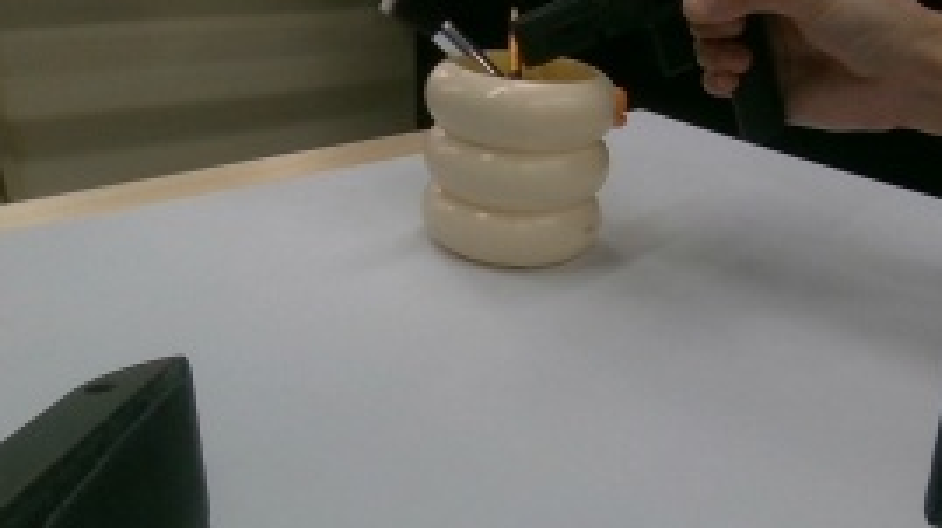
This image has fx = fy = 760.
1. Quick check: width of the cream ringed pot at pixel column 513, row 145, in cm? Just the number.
9.4
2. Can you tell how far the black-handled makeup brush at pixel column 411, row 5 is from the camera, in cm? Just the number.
38.0
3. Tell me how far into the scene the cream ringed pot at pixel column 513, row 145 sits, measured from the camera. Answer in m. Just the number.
0.375
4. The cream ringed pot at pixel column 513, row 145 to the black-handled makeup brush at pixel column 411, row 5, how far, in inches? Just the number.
3.5
